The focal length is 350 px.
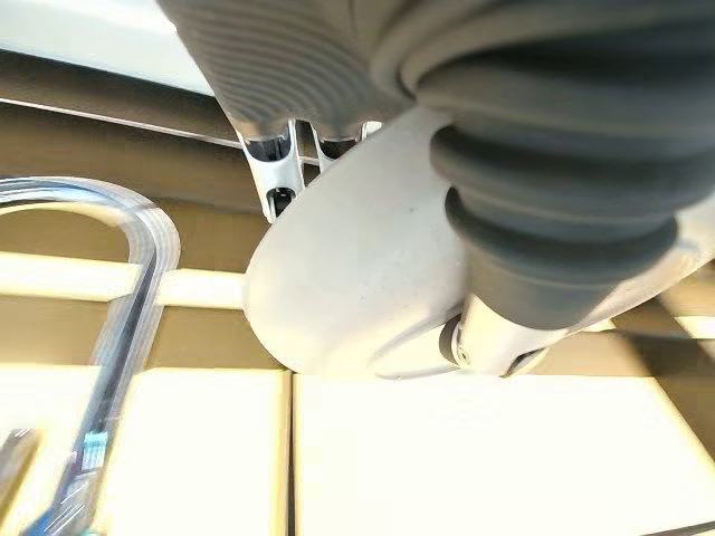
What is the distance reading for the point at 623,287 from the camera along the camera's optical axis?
0.302 ft

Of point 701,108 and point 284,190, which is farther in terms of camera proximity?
point 284,190

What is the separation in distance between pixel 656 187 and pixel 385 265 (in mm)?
56

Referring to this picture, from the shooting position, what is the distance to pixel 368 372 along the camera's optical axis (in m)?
0.127

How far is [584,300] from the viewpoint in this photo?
0.072 metres

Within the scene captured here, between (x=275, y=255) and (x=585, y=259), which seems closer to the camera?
(x=585, y=259)

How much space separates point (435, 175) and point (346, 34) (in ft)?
0.107

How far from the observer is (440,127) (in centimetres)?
7.3

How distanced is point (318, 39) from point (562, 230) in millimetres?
61

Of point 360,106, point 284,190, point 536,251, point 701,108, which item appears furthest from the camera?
point 284,190

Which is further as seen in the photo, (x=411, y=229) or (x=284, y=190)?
(x=284, y=190)

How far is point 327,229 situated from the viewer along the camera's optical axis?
3.80 inches

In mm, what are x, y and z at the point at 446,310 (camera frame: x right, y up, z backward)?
(24, -7, -102)

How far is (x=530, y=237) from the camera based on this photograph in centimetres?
6.6

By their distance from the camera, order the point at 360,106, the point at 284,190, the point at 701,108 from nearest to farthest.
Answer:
the point at 701,108
the point at 360,106
the point at 284,190

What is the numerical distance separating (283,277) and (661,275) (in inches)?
4.32

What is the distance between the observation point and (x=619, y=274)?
2.51 inches

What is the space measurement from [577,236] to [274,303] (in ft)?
0.290

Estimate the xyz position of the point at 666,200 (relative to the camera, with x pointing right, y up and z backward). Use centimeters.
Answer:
(4.5, 1.3, -5.3)

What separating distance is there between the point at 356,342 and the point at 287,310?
0.025m

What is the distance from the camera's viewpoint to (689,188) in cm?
5.2

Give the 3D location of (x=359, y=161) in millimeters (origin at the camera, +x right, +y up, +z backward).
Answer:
(-2, 31, -86)

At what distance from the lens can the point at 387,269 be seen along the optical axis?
93mm
